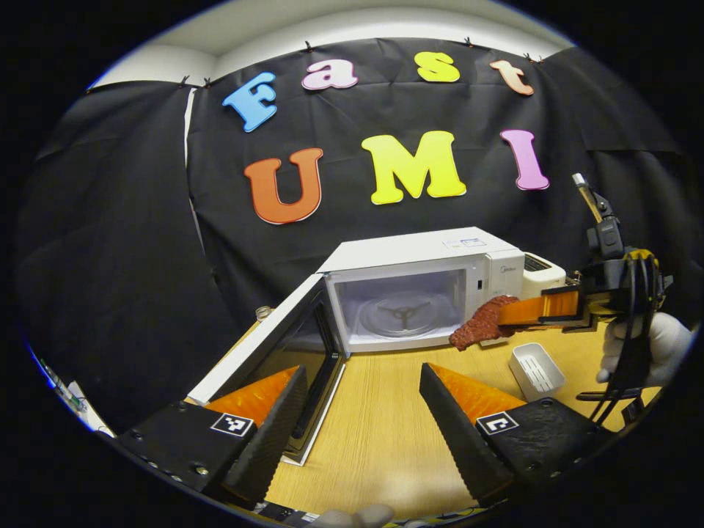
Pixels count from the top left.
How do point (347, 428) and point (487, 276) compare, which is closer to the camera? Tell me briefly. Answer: Point (347, 428) is closer to the camera.
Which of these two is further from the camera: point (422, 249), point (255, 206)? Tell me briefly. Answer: Point (255, 206) sits farther back.
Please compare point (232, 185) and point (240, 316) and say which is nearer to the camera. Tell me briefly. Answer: Point (232, 185) is in front.
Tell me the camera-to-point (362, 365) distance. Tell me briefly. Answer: Point (362, 365) sits about 46.0 cm away.
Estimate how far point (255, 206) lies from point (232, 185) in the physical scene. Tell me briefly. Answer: It comes to 14.2 cm.
